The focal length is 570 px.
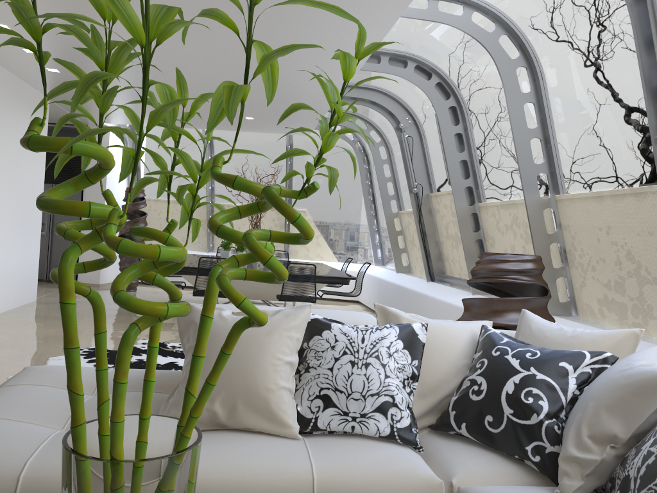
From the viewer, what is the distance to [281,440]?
214 cm

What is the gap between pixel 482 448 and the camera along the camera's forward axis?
2192 mm

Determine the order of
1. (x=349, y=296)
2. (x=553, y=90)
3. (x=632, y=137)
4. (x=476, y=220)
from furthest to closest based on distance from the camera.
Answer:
(x=349, y=296)
(x=476, y=220)
(x=553, y=90)
(x=632, y=137)

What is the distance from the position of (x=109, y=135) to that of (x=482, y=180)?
7051mm

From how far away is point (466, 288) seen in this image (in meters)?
6.84

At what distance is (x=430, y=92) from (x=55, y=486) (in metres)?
5.37

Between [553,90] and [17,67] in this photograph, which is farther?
[17,67]

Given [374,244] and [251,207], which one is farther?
[374,244]

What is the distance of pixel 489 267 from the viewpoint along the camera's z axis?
12.8ft

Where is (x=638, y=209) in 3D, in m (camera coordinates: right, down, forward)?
(2.06, -0.24, 3.77)

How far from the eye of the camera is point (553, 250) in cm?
492

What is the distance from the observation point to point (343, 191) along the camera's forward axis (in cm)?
1101

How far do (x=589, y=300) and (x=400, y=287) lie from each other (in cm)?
379

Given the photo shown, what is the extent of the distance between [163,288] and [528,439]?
1.64 m

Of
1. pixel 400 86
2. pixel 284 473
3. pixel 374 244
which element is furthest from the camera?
pixel 374 244

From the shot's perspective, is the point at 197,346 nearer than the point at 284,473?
Yes

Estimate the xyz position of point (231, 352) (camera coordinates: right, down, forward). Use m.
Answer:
(-0.14, 0.15, 0.81)

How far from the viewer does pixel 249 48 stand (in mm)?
896

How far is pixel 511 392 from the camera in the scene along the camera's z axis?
2.16 metres

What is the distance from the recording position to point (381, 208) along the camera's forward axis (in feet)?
34.9

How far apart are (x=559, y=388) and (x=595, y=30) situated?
9.28 ft

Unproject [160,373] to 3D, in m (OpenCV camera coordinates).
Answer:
(-0.87, 0.65, 2.94)

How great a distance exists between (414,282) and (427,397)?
5.72m
